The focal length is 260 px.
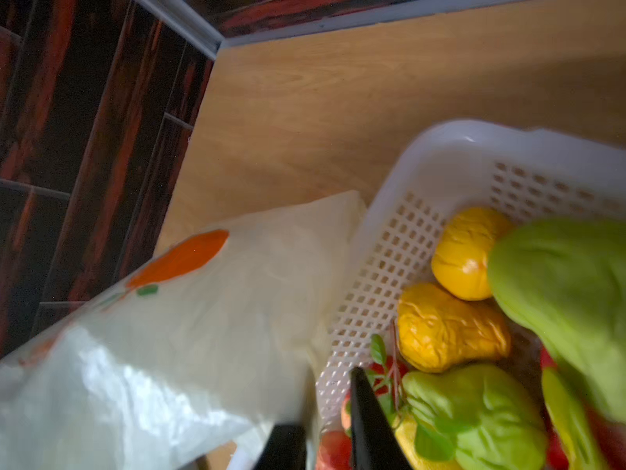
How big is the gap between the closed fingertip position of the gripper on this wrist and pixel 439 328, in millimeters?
121

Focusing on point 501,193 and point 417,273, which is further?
point 417,273

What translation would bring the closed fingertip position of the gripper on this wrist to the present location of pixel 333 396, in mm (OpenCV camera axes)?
(16, 96, 157)

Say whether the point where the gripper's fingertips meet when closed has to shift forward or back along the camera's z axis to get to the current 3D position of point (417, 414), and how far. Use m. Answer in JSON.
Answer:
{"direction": "forward", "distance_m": 0.082}

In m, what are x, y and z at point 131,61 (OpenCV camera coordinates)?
(-0.382, -0.344, 0.574)

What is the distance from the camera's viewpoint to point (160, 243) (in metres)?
0.64

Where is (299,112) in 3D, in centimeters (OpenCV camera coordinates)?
(-2.0, -17.8, 40.7)

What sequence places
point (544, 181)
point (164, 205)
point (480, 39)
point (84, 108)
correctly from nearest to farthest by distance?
1. point (544, 181)
2. point (480, 39)
3. point (84, 108)
4. point (164, 205)

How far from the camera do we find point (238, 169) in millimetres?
486

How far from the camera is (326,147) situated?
0.36 metres

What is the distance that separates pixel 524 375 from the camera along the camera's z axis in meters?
0.19

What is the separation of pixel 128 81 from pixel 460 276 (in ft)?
2.37

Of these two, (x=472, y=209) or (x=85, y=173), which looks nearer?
(x=472, y=209)

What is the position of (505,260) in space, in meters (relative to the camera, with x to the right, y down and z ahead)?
(0.104, 0.013, 0.135)

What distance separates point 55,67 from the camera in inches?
19.89

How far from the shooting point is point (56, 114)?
0.53 meters

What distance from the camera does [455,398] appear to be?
0.17 metres

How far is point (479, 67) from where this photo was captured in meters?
0.25

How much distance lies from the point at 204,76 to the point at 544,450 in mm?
836

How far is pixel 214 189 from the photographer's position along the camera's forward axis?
0.53 metres

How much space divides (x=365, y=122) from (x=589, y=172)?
0.796 feet

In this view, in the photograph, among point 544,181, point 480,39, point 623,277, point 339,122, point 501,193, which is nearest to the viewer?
point 623,277

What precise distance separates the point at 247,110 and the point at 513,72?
412 mm

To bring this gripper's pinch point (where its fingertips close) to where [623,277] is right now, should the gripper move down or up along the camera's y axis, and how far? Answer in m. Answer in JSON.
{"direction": "up", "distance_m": 0.033}

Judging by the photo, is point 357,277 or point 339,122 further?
point 339,122

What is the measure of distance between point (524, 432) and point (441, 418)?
44 millimetres

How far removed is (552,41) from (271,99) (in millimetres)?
374
